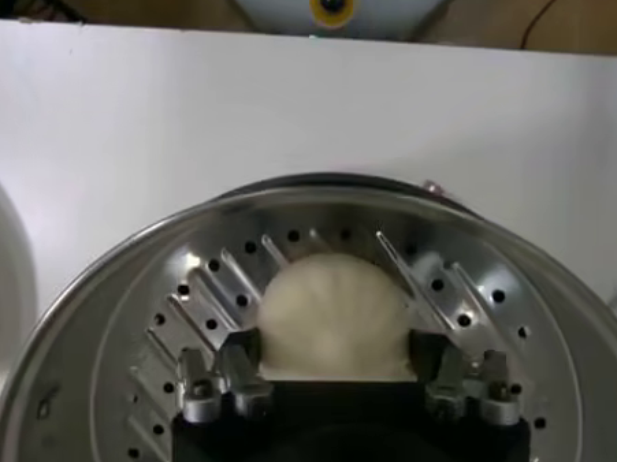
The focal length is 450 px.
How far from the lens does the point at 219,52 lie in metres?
0.377

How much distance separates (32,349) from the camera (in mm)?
181

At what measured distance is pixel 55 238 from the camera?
0.409 metres

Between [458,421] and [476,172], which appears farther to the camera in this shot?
[476,172]

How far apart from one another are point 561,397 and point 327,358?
137 mm

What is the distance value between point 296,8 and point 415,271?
0.733 m

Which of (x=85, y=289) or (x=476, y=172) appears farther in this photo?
(x=476, y=172)

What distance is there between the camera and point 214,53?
14.84 inches

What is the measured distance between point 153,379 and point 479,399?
0.184 m

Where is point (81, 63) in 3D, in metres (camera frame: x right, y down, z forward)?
(-0.194, -0.143, 0.384)

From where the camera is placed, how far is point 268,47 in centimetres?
37.4

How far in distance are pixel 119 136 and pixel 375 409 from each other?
33.5cm

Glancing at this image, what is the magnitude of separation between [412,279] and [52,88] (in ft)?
1.141

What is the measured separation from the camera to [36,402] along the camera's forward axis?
0.203m

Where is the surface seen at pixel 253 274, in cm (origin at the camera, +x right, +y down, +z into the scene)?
(-3.0, 2.4, 25.0)

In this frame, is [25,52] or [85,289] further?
[25,52]

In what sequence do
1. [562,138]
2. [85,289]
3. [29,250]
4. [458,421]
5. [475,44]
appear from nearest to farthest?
[458,421], [85,289], [562,138], [29,250], [475,44]

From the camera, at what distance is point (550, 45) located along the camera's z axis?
981 millimetres

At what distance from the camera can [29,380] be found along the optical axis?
190 mm

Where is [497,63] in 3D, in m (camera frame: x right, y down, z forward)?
(0.155, -0.138, 0.365)

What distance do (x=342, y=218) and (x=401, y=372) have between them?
8.4 cm

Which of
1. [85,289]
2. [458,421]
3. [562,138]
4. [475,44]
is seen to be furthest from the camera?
[475,44]

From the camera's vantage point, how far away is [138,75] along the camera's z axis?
0.383 metres
